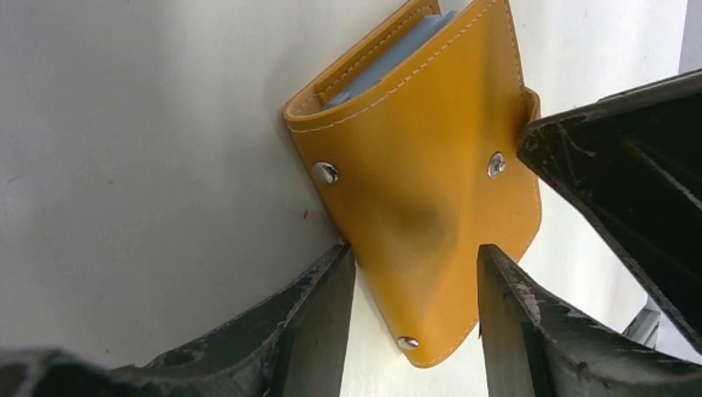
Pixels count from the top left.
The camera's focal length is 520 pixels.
The point at column 310, row 380 has a depth from the camera of 9.5 centimetres.
From the viewpoint of this photo, the point at column 314, row 97 is 13.4 centimetres away.
Looking through the camera, the point at column 22, row 60 is about 9.1 centimetres away.
The distance from the camera to the point at column 133, row 276 is 11.1 centimetres.
The distance between the lens and the point at column 683, row 391 is 3.7 centimetres.
Between the point at column 333, row 198 and the point at column 549, row 225, the greater distance from the camera belongs to the point at column 549, row 225.
The vector from the point at column 133, row 276 to the point at column 310, row 380 has a length of 4.3 centimetres.
